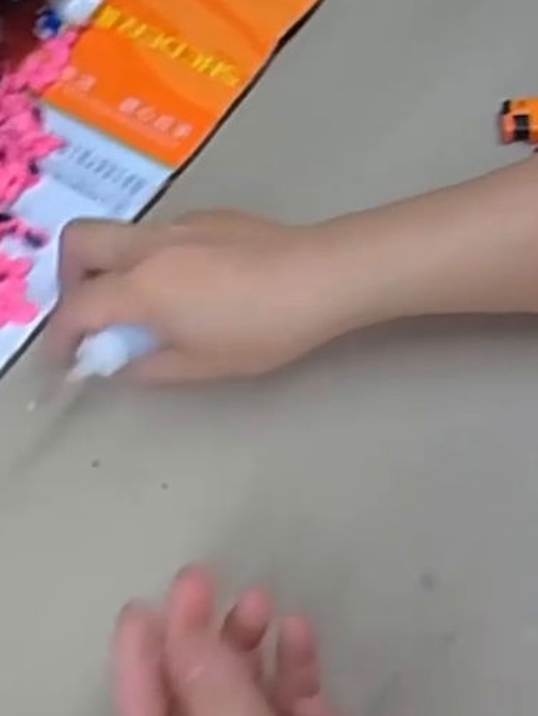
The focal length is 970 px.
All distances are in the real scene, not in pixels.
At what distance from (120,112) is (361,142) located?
125 millimetres

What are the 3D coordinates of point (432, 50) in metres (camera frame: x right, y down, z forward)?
(0.091, -0.171, 0.522)

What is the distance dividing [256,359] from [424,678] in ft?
0.464

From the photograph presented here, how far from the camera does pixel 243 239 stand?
1.280 feet

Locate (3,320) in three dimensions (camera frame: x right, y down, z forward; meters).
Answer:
(-0.117, -0.018, 0.455)

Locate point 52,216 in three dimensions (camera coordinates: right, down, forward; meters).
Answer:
(-0.102, -0.068, 0.477)

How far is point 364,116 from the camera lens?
19.98 inches

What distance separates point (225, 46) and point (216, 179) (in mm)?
80

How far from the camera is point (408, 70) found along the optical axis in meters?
0.518

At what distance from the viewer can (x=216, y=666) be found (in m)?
0.318

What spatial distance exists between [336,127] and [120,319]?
0.562 feet

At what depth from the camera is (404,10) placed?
1.732 feet

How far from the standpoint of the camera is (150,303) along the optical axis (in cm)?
39.5

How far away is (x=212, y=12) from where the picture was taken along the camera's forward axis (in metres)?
0.521

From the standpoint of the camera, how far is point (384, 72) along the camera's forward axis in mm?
518

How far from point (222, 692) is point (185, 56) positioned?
33.3 cm

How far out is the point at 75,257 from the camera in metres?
0.429

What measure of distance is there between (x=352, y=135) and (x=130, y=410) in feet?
0.612
